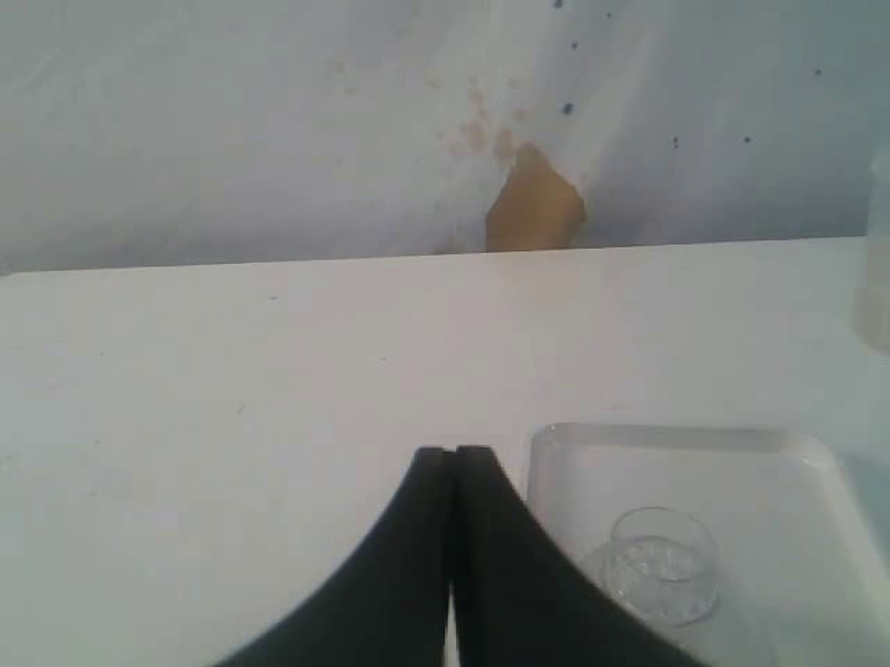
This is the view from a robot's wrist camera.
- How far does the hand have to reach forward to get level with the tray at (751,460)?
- 9.5 inches
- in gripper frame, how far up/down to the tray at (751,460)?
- down 6.1 inches
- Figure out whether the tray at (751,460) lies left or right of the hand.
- right
